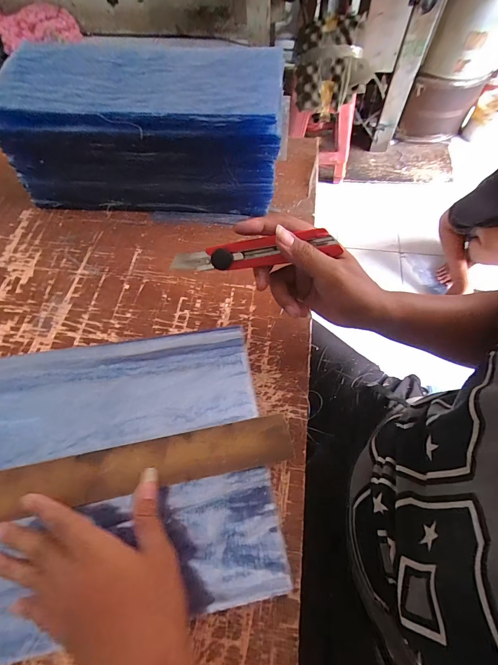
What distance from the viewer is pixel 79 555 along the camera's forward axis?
0.255 metres

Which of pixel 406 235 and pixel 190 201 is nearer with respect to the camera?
pixel 190 201

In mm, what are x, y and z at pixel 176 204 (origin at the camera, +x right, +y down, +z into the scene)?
(-113, -198, 498)

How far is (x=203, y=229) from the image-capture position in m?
0.499

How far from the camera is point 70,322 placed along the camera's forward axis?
0.427m

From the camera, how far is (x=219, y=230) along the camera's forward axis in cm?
49.9

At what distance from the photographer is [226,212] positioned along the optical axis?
0.501 metres

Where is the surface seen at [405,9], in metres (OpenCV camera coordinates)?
(0.610, -1.259, 1.241)

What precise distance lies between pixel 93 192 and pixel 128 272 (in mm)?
144

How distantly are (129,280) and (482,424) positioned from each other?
0.429m

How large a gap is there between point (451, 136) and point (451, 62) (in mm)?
456

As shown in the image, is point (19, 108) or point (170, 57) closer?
point (19, 108)

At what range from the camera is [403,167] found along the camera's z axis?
1.850m

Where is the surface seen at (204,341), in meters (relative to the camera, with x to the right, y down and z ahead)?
(-0.054, 0.011, 0.390)

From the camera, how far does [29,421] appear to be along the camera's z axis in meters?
0.357

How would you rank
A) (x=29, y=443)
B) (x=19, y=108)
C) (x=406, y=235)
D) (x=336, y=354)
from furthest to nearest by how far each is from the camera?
(x=406, y=235)
(x=336, y=354)
(x=19, y=108)
(x=29, y=443)

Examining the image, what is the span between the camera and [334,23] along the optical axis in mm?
1143

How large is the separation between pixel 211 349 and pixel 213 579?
0.731 feet

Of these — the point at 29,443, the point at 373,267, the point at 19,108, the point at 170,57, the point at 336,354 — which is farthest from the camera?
the point at 373,267

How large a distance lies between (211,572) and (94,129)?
19.96 inches

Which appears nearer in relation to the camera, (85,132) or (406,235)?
(85,132)

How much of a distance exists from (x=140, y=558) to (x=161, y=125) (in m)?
0.447

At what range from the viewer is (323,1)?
4.612ft
